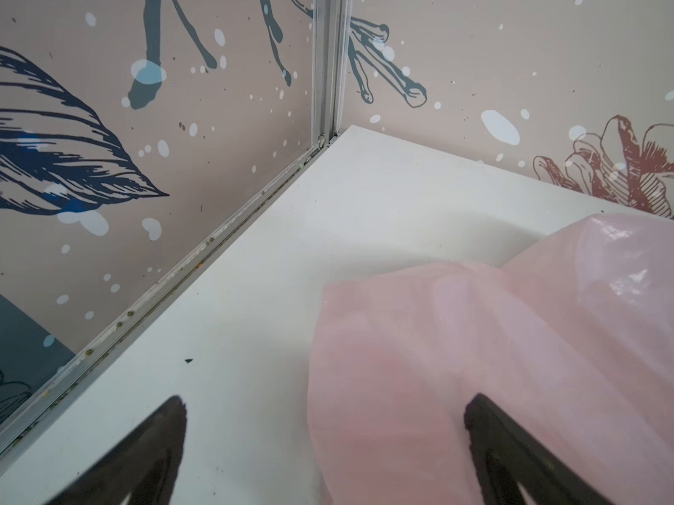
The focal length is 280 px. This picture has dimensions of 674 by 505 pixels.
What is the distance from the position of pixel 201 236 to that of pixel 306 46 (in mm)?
298

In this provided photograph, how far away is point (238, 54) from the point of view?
0.306 m

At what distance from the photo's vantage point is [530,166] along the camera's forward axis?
0.435 m

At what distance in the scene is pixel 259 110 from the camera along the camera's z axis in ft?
1.208

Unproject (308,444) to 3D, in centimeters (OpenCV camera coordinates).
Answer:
(-2.0, 12.0, 19.2)

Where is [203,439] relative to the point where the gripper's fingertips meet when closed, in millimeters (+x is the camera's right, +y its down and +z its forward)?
(-84, 67, 92)

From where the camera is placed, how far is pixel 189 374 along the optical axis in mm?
212

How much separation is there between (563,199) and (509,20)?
0.739 feet

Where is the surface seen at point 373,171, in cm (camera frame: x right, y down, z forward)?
(5.1, -10.8, 40.7)

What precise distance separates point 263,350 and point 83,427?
0.403 feet

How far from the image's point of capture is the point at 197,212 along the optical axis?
0.334 metres

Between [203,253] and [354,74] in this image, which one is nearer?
[203,253]

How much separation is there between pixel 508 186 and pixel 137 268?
47.5cm

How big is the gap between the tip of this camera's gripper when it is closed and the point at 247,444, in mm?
128

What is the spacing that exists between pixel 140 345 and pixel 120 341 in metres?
0.083

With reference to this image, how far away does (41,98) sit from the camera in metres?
0.175

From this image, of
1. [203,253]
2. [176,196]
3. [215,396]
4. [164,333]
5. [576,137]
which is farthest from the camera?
[576,137]

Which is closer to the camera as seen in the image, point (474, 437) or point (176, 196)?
point (474, 437)

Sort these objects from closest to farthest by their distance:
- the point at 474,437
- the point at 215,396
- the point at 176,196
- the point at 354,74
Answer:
the point at 474,437, the point at 215,396, the point at 176,196, the point at 354,74

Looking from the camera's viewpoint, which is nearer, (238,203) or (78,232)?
(78,232)

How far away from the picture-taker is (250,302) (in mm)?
255

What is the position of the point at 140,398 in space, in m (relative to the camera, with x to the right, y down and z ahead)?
(-0.140, 0.097, 0.198)

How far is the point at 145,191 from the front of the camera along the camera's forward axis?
26.3 centimetres

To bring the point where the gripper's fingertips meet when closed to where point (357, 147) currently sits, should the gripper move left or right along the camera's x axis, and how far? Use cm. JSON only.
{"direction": "right", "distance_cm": 3.6}

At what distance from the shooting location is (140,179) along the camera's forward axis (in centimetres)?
25.4

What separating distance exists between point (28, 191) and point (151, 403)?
16.2 cm

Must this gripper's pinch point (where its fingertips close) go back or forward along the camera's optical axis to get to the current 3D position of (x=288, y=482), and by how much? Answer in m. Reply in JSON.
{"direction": "forward", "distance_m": 0.083}
